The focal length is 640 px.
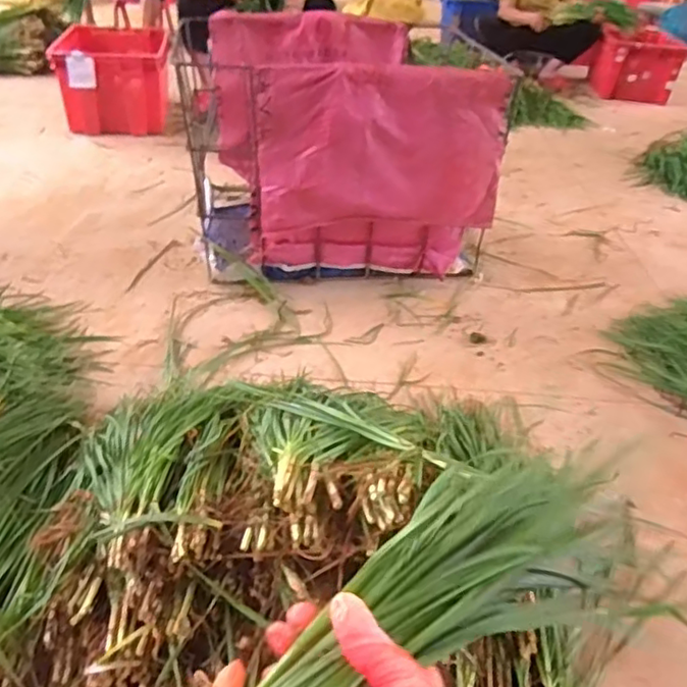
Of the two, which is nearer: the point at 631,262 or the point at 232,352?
the point at 232,352

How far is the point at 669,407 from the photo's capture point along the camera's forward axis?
4.507ft

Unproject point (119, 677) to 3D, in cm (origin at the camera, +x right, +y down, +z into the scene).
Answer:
(-25.4, 37.9, 72.7)

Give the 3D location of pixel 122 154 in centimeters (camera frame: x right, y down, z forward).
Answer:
(-82.7, -70.8, 237.9)

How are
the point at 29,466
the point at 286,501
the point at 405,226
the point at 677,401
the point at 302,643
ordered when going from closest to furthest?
the point at 302,643 < the point at 286,501 < the point at 29,466 < the point at 677,401 < the point at 405,226

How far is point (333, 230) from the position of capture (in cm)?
161.2

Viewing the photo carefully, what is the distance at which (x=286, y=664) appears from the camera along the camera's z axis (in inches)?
16.23

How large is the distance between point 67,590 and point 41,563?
10.6 centimetres

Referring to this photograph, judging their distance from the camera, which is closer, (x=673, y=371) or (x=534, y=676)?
(x=534, y=676)

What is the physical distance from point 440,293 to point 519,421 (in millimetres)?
506

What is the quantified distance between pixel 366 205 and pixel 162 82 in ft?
4.52

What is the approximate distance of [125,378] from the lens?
133.3 centimetres

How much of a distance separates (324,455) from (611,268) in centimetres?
141.9

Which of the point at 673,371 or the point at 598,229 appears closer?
the point at 673,371

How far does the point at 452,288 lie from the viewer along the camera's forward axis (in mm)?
1719

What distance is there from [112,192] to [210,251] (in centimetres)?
69.7

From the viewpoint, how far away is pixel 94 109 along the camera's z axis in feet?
7.91

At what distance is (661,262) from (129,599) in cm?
178.3

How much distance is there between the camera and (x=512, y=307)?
1672 millimetres

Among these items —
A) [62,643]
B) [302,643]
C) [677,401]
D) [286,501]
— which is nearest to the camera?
[302,643]

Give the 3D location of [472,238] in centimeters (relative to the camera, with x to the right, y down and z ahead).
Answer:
(37.2, -30.5, 184.9)

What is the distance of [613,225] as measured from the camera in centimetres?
211.7

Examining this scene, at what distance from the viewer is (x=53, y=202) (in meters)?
1.97
